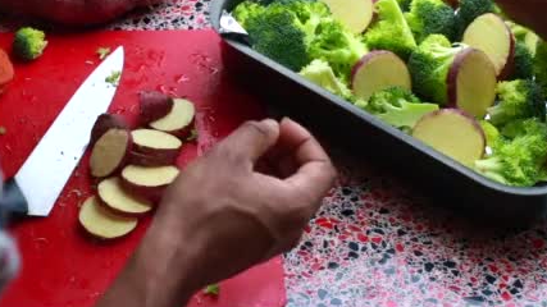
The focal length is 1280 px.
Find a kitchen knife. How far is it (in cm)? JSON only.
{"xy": [63, 143], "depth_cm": 108.1}
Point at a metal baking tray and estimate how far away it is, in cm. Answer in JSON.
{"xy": [369, 127], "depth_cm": 102.7}
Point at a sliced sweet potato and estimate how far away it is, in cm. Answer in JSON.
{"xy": [452, 134], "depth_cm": 104.4}
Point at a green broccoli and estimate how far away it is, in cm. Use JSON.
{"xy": [399, 108], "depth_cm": 107.4}
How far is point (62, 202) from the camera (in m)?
1.053
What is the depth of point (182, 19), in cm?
121.3
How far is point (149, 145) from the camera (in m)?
1.060
